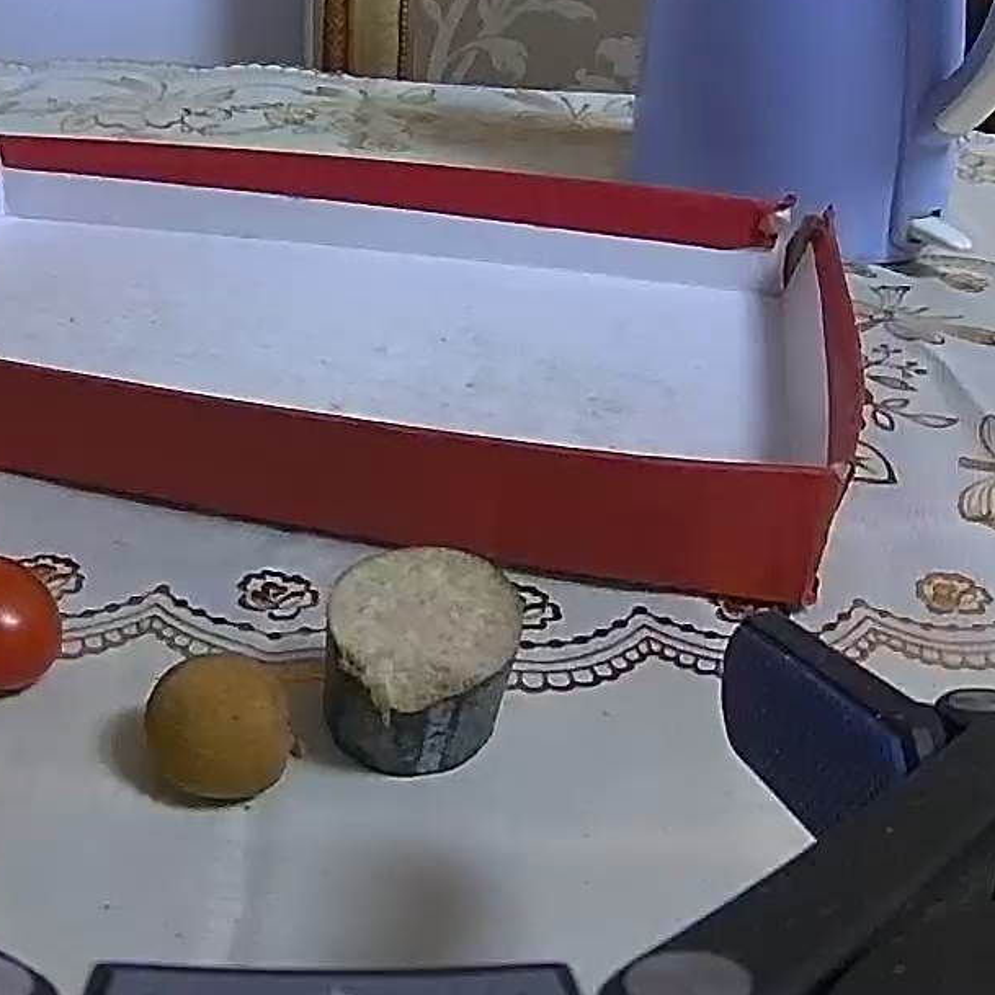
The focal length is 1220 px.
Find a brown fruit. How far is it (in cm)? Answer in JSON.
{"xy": [223, 739], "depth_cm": 19.8}
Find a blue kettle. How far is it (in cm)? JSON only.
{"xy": [812, 67], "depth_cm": 44.7}
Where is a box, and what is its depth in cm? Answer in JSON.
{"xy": [522, 370], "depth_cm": 36.3}
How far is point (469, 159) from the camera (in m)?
0.589
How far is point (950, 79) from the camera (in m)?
0.429
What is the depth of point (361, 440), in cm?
26.3
